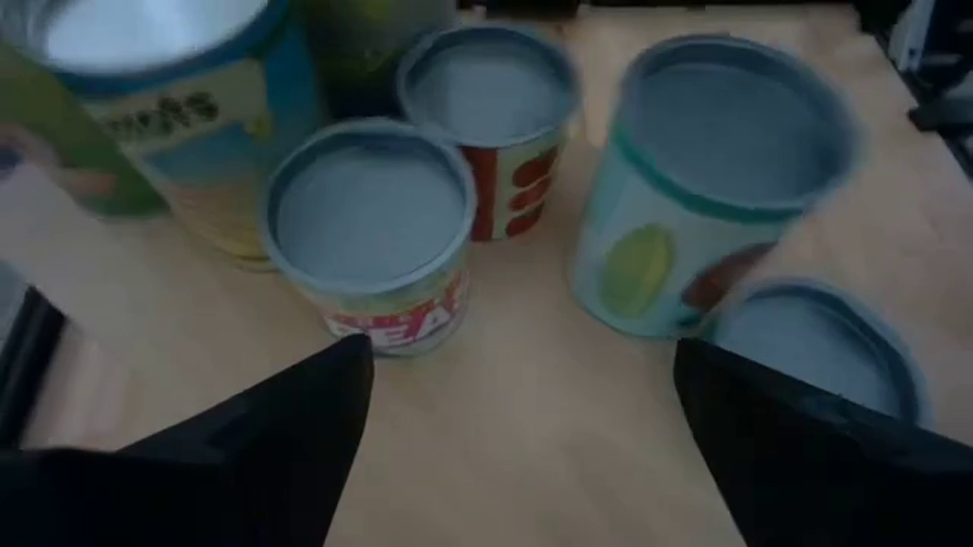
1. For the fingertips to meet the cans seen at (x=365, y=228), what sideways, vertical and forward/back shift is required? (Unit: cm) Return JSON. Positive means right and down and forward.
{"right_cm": -4, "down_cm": -2, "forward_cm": 4}
